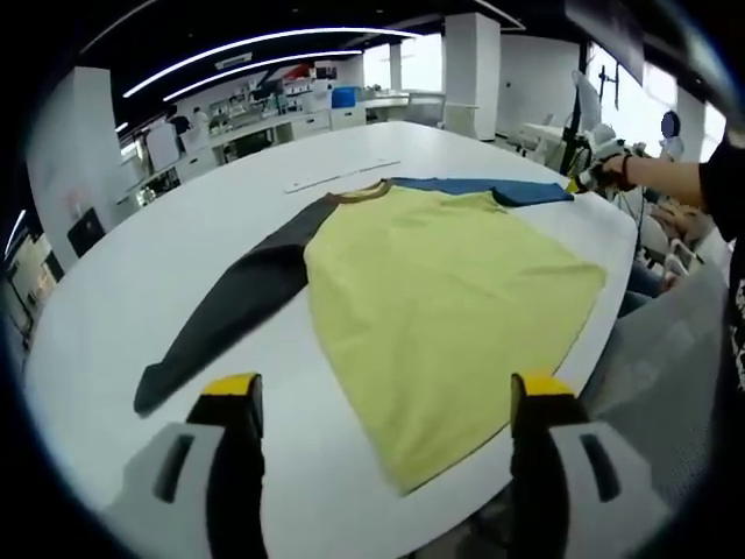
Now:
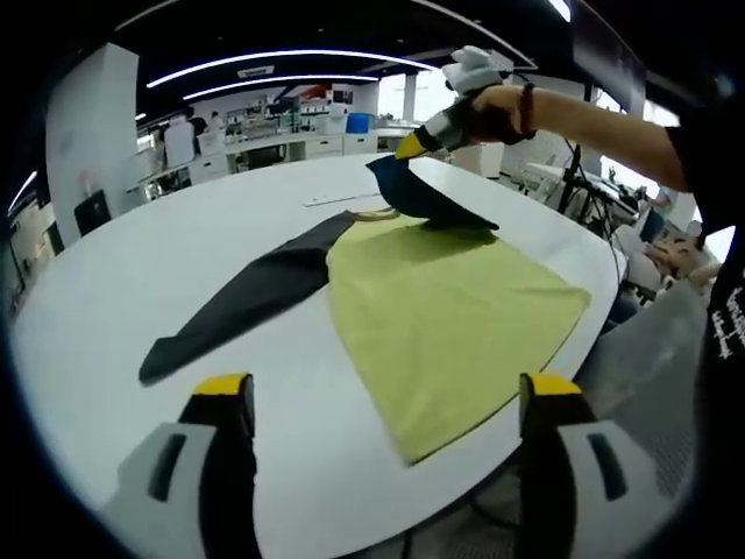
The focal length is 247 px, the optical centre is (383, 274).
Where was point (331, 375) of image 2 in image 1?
[315, 395]
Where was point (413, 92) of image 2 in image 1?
[399, 61]
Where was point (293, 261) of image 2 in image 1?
[270, 262]
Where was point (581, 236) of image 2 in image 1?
[587, 201]
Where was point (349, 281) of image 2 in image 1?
[332, 278]
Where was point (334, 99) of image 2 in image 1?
[317, 76]
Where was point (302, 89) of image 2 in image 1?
[284, 71]
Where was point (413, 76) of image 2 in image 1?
[398, 45]
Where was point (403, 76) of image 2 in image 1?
[387, 46]
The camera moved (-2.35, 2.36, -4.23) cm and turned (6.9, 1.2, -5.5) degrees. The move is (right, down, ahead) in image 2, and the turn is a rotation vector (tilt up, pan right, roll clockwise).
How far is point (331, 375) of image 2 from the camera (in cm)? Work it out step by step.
In image 1: (315, 395)
Lens distortion: too large to triangulate
Depth ≈ 21.4 cm
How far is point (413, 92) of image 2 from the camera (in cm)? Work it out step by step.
In image 1: (399, 61)
Lens distortion: too large to triangulate
Depth ≈ 523.8 cm
